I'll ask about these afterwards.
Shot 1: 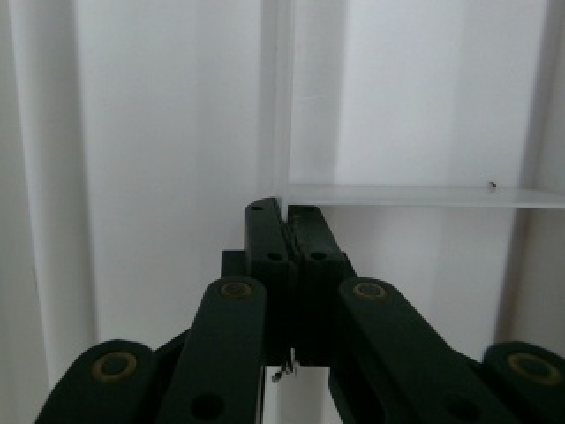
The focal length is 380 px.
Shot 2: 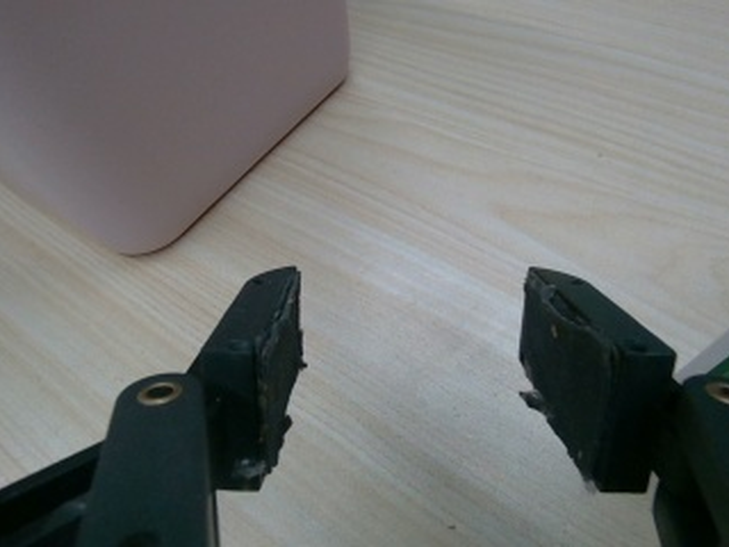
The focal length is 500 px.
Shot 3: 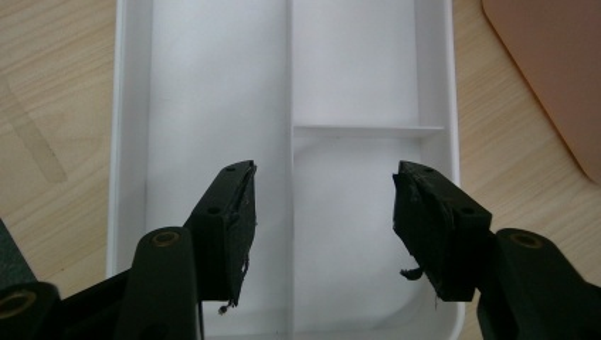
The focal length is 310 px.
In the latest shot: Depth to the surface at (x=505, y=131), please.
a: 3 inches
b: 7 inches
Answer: b
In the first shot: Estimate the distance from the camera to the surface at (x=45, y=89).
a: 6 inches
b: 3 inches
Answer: a
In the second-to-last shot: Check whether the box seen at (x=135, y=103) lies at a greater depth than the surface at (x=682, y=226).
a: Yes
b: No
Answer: b
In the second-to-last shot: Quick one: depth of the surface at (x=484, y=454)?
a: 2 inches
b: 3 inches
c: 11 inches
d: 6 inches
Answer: d
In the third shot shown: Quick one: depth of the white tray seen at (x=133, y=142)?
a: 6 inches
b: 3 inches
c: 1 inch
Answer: a
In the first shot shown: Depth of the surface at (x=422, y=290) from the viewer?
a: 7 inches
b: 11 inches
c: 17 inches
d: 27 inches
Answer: a
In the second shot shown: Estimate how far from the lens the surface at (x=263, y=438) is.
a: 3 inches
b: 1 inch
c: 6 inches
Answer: a
